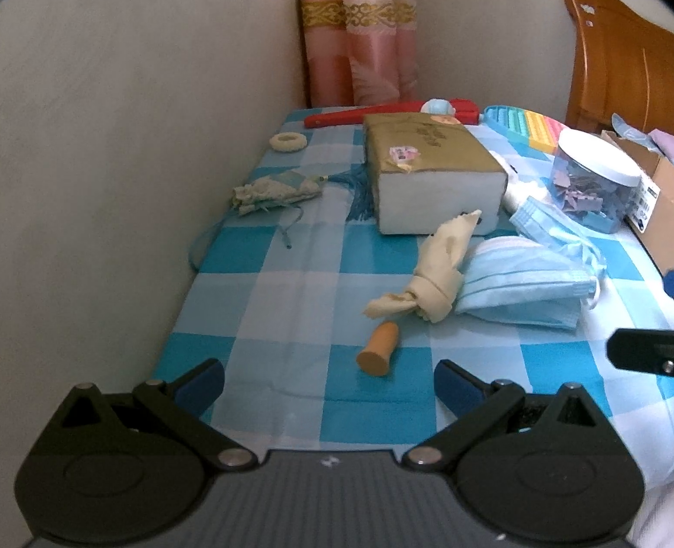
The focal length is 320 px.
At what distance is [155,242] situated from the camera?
0.581ft

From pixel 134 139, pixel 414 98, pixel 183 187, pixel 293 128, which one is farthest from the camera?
pixel 414 98

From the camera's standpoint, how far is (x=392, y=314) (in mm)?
169

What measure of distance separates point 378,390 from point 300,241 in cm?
12.8

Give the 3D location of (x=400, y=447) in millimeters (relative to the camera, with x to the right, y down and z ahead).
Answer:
(29, 78, 128)

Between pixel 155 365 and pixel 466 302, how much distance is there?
189 millimetres

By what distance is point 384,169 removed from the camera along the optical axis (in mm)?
198

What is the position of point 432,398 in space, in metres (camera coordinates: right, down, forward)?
(0.047, 0.060, 0.145)

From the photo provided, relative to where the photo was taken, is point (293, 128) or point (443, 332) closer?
point (443, 332)

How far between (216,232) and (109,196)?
12.4cm

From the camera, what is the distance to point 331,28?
493mm

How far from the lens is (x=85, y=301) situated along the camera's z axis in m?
0.117

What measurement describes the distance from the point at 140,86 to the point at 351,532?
0.214 meters

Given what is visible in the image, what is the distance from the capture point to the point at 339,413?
143 mm

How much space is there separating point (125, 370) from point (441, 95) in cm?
121.8

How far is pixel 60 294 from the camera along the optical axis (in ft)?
0.331

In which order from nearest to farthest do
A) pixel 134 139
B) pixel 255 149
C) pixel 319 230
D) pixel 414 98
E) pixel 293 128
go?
pixel 134 139 → pixel 319 230 → pixel 255 149 → pixel 293 128 → pixel 414 98

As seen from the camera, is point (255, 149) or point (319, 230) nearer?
point (319, 230)

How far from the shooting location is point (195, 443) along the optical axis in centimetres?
6.0

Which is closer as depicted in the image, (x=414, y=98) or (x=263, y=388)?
(x=263, y=388)

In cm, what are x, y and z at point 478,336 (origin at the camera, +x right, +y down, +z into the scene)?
(8.0, 3.5, 16.8)

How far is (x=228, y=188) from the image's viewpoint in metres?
0.280

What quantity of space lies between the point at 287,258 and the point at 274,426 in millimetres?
120
